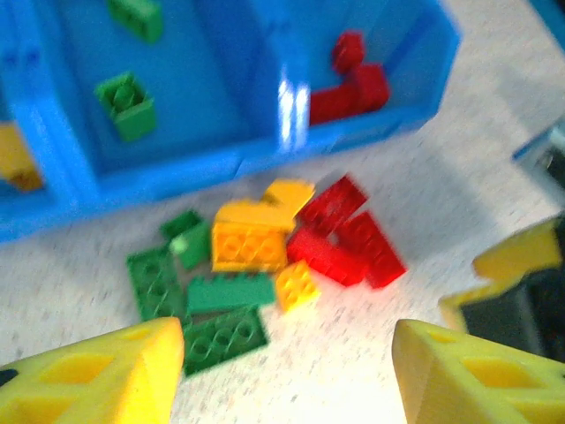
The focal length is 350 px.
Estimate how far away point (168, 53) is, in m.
0.331
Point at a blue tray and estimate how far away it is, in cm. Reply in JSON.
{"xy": [230, 74], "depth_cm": 31.9}
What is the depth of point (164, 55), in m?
0.329
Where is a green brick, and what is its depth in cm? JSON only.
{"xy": [128, 105], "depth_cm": 26.2}
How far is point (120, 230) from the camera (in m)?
0.273
